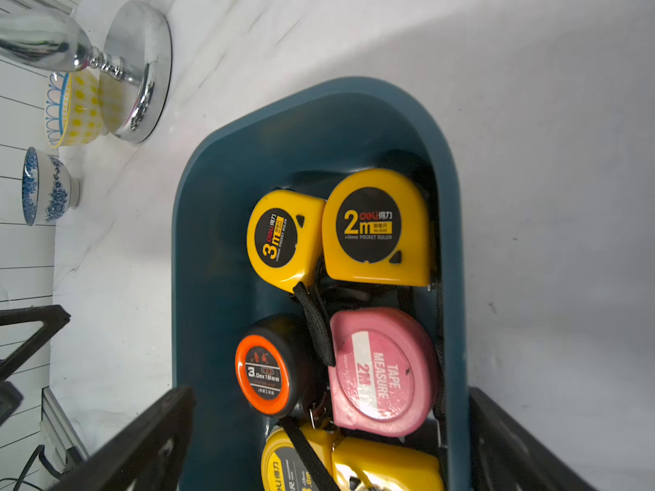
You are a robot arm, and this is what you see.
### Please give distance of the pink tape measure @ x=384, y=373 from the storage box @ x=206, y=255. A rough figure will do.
It comes to 13cm.

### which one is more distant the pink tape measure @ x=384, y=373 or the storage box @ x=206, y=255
That's the storage box.

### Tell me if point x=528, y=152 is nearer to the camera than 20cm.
Yes

